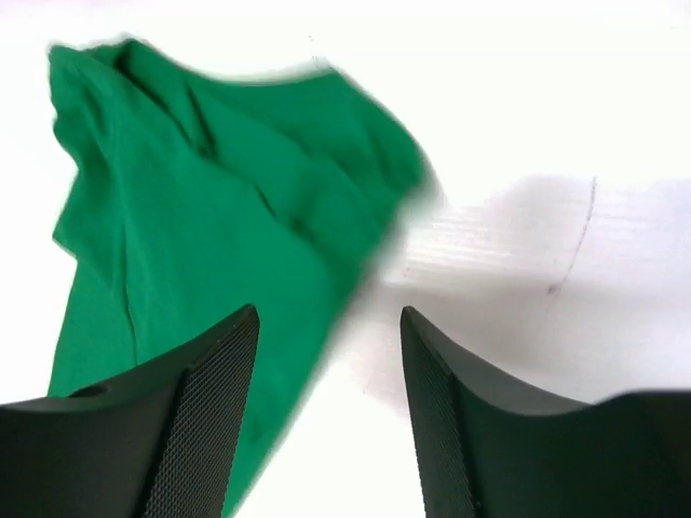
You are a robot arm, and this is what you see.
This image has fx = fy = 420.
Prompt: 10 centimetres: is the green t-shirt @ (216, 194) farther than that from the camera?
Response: Yes.

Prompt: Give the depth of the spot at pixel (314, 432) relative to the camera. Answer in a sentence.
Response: The camera is separated from the spot at pixel (314, 432) by 26 centimetres.

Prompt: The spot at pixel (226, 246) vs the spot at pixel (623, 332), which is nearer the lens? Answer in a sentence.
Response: Measured from the camera, the closer of the spot at pixel (226, 246) and the spot at pixel (623, 332) is the spot at pixel (623, 332).

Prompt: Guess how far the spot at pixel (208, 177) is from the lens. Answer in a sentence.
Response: The depth of the spot at pixel (208, 177) is 24 centimetres.

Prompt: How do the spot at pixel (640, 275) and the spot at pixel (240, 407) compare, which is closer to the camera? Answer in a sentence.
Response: Comparing how far the spot at pixel (640, 275) and the spot at pixel (240, 407) are from the camera, the nearer is the spot at pixel (240, 407).

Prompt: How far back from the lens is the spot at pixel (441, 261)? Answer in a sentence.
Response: The spot at pixel (441, 261) sits 20 centimetres from the camera.

